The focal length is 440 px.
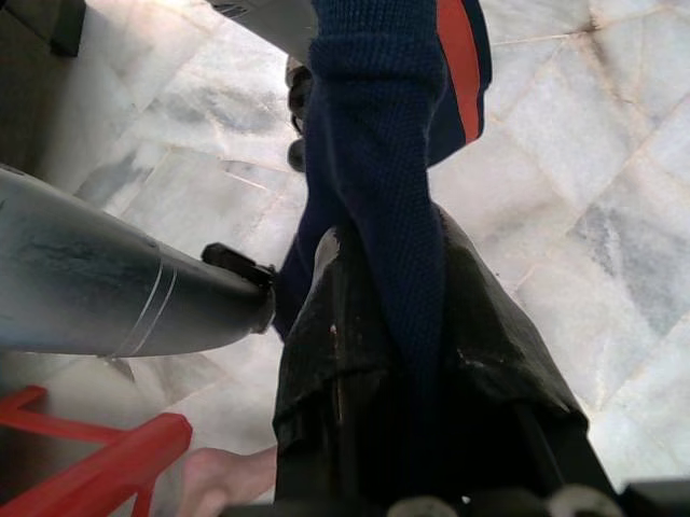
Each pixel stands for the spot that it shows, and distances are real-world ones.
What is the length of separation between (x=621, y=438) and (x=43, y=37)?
1.270 meters

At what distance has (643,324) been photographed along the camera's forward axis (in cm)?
73.8

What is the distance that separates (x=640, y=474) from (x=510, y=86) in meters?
0.702

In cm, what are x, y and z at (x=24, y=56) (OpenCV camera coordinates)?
(-59.2, -36.2, 79.7)

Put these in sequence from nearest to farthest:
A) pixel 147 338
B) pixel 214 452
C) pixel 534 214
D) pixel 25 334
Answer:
1. pixel 25 334
2. pixel 147 338
3. pixel 214 452
4. pixel 534 214

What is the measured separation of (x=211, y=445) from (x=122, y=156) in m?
0.572

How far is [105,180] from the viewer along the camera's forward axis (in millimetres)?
842

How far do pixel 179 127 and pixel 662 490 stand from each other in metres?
0.902

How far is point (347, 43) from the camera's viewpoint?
62 millimetres

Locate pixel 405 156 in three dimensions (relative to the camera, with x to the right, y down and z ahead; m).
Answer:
(0.009, -0.014, 0.062)

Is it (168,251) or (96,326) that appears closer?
(96,326)

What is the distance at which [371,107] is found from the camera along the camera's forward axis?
6.3 centimetres

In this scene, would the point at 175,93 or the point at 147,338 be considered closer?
the point at 147,338

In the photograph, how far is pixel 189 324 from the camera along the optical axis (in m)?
0.316

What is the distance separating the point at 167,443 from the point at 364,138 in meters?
0.776

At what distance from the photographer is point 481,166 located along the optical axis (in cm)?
78.4

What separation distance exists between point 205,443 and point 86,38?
0.838m

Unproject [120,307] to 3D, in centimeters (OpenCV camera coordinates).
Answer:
(-13.5, 3.3, 25.8)

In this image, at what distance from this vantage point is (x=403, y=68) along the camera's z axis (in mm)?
62

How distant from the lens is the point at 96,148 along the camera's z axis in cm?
85.5

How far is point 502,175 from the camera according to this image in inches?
30.67

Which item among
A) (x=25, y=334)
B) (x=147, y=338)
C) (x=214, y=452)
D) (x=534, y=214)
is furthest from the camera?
(x=534, y=214)

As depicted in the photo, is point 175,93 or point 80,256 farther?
point 175,93
